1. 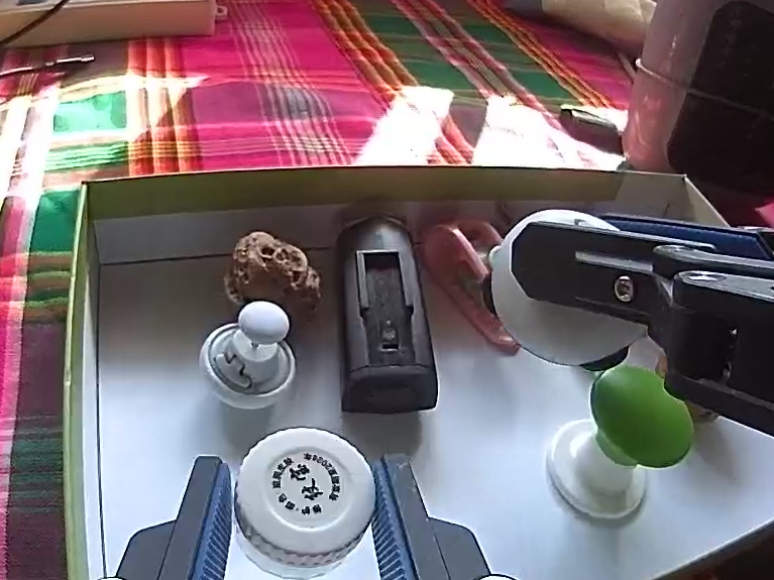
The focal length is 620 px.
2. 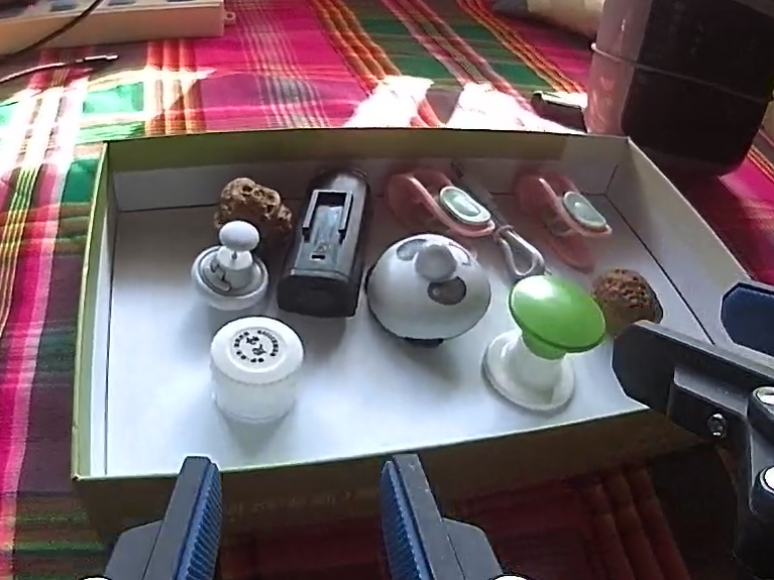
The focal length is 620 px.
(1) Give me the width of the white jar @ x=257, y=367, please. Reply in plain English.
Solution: My estimate is 2.5 cm.
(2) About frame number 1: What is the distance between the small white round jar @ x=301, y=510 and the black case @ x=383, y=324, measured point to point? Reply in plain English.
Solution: They're about 7.4 cm apart.
